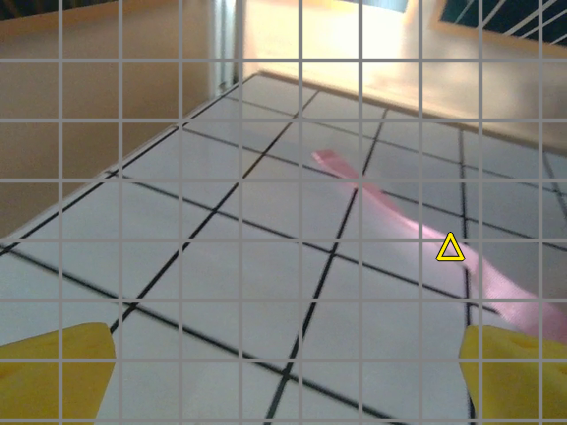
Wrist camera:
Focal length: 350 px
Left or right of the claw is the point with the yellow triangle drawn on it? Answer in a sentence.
With respect to the fingers, the point with the yellow triangle drawn on it is located on the right.
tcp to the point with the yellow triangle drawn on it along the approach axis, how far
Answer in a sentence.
Along the gripper's pointing direction, the point with the yellow triangle drawn on it lies ahead of the fingertips by 6.4 inches.
